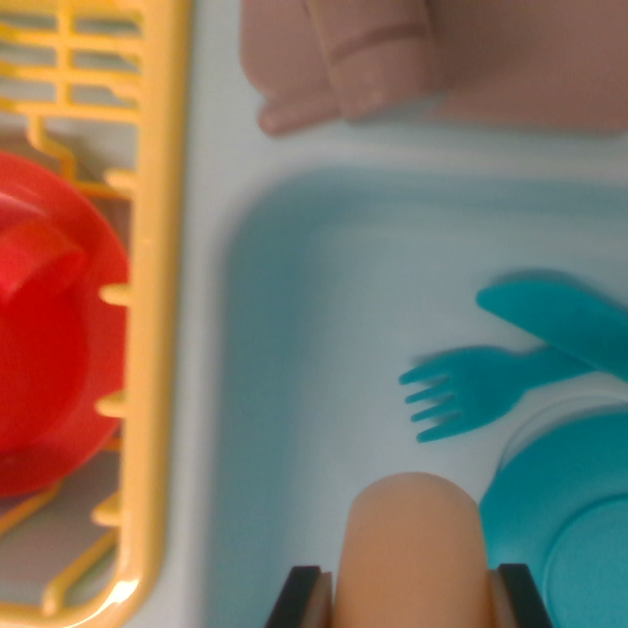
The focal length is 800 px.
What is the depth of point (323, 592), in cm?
13.9
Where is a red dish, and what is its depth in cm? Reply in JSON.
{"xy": [47, 327], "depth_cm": 21.7}
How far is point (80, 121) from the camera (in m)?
0.23
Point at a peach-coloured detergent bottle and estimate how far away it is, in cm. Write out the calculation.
Position in the image: (416, 550)
Opposite edges: (342, 550), (484, 550)
Size in pixels = 484 − 342 = 142 px
Real size ≈ 2.9 cm
Depth = focal length × real size / size in pixels = 800 × 2.9 / 142 = 16.3 cm
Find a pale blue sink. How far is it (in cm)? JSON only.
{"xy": [315, 340], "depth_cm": 23.7}
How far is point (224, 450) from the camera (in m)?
0.19
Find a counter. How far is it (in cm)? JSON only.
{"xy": [211, 118], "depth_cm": 17.3}
